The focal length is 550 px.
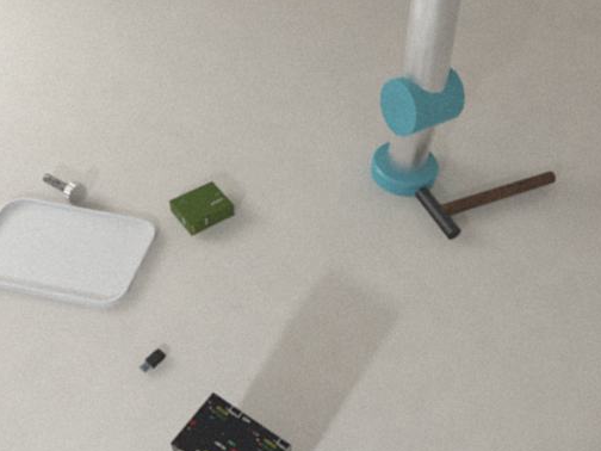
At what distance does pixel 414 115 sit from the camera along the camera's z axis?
870 millimetres

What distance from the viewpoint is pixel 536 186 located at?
1.02 metres

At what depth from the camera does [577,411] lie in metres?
0.74

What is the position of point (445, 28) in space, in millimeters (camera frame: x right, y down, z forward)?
(215, -292, 806)

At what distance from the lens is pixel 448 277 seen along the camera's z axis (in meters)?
0.89

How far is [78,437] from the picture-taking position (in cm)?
69.4

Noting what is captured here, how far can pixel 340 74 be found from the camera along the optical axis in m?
1.27

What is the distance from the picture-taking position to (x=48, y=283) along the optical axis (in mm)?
842

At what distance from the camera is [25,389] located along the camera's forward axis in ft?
2.40

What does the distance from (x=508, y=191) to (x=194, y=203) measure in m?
0.57

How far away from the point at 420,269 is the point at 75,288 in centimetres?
54.1

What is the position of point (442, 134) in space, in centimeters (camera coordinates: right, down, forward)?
(30.1, -19.2, 114.1)

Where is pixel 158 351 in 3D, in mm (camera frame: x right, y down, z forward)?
(-197, 175, 767)

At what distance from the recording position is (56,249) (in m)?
0.89
